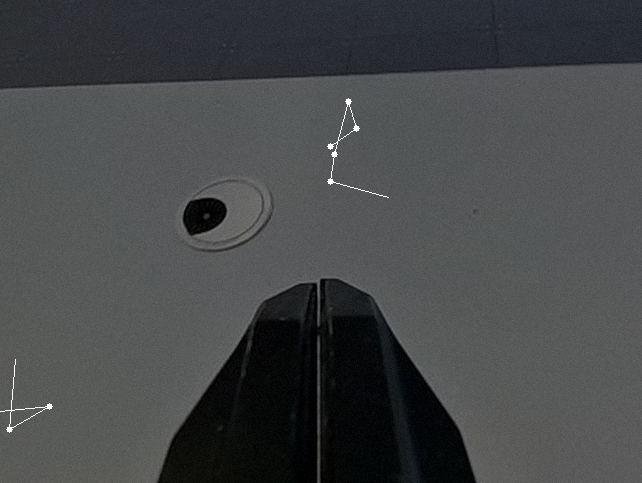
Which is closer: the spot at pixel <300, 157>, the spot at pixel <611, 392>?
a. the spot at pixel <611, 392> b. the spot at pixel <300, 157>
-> a
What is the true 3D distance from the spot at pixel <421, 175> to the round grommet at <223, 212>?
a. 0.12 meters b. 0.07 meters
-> a
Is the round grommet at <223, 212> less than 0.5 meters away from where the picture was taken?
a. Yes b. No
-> a
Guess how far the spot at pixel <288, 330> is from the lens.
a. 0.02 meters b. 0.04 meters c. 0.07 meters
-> c
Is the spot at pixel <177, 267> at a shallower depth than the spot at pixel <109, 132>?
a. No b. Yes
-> b
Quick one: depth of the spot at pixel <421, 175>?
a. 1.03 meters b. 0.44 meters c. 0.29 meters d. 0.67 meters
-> c
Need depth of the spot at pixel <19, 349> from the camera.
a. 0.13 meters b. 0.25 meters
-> b
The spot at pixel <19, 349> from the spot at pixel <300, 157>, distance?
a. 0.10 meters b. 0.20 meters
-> b
